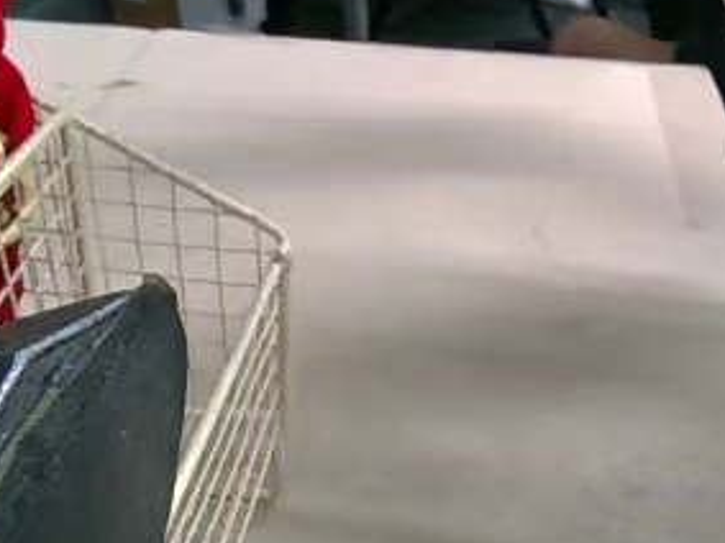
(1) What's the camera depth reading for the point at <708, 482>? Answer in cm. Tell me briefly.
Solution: The depth of the point at <708, 482> is 36.8 cm.
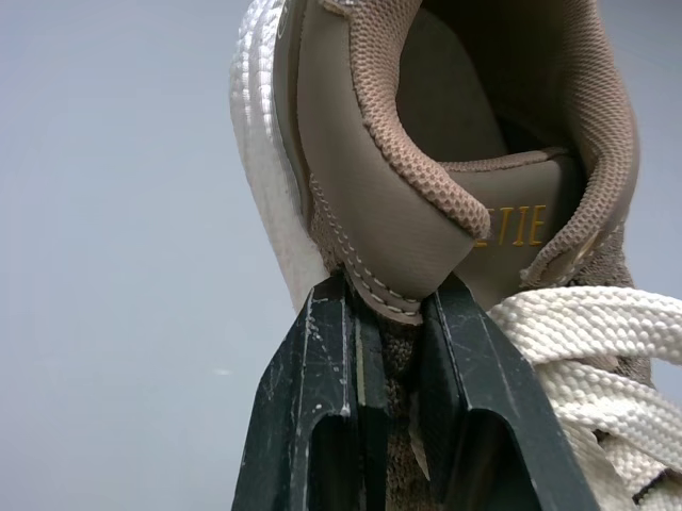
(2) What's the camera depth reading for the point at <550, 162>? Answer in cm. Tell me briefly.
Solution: The depth of the point at <550, 162> is 8.5 cm.
